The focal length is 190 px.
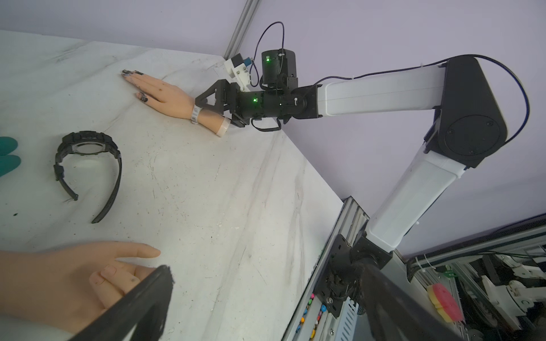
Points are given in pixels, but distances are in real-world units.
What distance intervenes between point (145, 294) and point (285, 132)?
0.754 metres

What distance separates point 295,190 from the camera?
22.49 inches

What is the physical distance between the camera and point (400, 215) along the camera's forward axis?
1.123ft

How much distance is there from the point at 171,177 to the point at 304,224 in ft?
1.125

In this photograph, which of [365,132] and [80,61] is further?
[365,132]

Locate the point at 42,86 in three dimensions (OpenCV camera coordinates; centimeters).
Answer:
(-39.1, -13.3, 33.1)

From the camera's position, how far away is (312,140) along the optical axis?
2.448 feet

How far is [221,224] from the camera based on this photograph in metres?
0.381

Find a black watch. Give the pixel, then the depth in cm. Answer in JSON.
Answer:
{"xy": [85, 147], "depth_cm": 31.4}

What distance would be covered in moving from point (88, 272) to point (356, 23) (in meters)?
0.760

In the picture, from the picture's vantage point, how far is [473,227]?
0.566m

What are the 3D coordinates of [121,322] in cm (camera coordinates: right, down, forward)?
(-4.8, 4.8, 6.3)

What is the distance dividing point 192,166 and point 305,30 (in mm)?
554

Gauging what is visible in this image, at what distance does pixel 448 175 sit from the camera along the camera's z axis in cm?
28.9

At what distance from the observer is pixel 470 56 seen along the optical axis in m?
0.244

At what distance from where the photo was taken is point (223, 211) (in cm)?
39.9

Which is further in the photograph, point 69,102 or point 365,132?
point 365,132

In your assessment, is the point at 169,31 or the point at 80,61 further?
the point at 169,31
